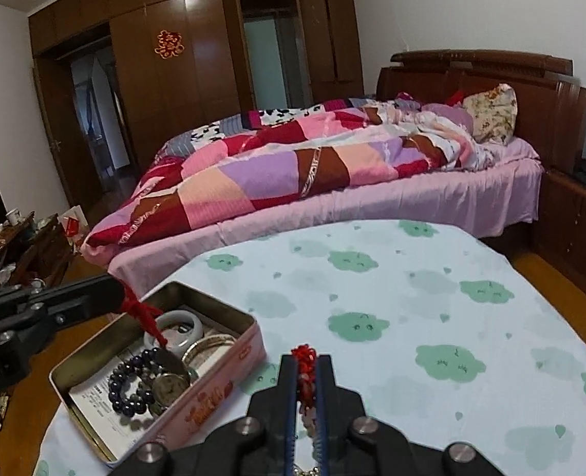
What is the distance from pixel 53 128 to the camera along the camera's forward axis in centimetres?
245.6

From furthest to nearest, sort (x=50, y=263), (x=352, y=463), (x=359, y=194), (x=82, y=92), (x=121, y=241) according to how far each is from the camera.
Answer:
(x=82, y=92)
(x=50, y=263)
(x=359, y=194)
(x=121, y=241)
(x=352, y=463)

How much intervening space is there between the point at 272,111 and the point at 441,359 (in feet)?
7.417

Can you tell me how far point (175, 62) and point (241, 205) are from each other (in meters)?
2.679

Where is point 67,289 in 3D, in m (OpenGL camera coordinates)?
(-0.110, -0.020, -0.123)

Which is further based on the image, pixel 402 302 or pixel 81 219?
pixel 81 219

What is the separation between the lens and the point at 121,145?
4.270 metres

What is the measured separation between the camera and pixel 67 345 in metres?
1.215

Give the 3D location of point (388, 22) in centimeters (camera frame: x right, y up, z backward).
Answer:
(90.4, 219.2, -249.2)

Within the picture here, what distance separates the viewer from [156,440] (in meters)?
0.192

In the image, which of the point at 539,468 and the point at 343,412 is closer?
the point at 343,412

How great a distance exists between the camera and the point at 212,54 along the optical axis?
281.4cm

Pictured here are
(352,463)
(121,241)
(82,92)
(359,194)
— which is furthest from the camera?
(82,92)

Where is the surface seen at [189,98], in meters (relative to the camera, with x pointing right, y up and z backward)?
(-1.066, 1.489, -2.948)

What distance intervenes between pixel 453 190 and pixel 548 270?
731mm

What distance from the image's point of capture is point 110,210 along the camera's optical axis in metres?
3.044

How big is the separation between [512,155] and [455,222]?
22.92 inches

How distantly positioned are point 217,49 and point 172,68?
1.622ft

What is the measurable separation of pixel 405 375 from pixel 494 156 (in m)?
1.368

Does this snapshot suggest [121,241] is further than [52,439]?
Yes

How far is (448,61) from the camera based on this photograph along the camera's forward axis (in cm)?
184.0

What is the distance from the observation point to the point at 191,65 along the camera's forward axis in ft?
9.192

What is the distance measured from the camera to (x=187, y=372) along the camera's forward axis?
25.6 centimetres
